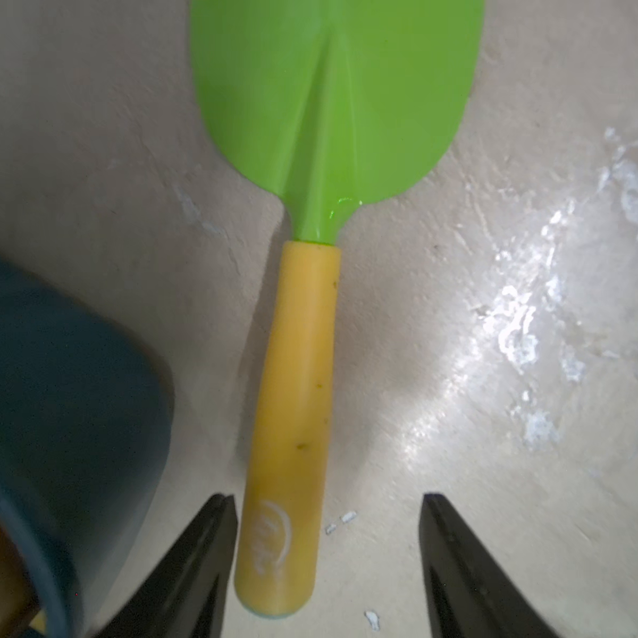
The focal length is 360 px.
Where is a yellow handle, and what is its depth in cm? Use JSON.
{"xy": [293, 413], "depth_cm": 9.5}
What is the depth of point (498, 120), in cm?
9.4
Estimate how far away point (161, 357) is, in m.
0.12
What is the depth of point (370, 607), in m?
0.15
